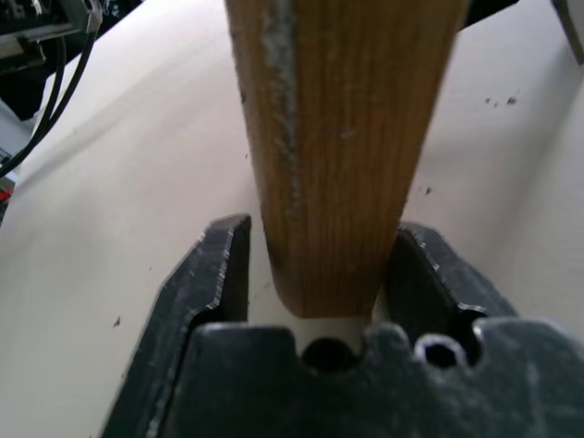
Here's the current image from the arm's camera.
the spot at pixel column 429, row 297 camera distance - 3in
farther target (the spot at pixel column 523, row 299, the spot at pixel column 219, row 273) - the spot at pixel column 523, row 299
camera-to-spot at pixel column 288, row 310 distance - 4in
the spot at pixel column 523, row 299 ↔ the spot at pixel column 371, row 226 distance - 2in
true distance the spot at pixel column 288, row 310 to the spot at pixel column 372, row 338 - 2in
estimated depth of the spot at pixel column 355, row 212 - 3in
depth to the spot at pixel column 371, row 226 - 3in
